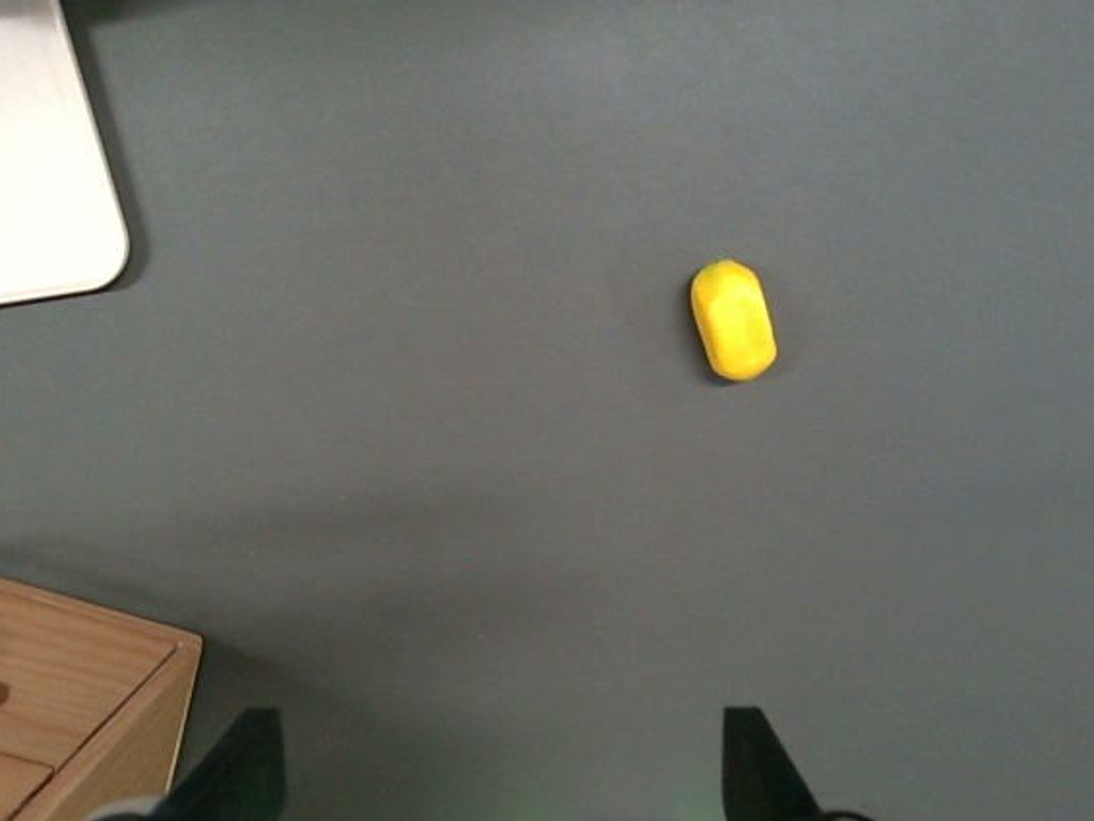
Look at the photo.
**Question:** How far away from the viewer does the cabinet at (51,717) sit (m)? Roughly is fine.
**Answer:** Around 0.47 m.

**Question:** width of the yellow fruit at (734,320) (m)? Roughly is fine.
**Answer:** 0.05 m wide.

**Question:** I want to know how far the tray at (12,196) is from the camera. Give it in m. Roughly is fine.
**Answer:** It's about 0.50 m away.

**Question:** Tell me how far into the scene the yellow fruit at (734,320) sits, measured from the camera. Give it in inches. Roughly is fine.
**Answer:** The depth is 19 in.

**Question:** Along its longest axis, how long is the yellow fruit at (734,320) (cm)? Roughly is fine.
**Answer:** My estimate is 8 cm.

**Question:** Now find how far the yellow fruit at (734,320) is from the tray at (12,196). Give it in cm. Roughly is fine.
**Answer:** About 49 cm, straight-line.

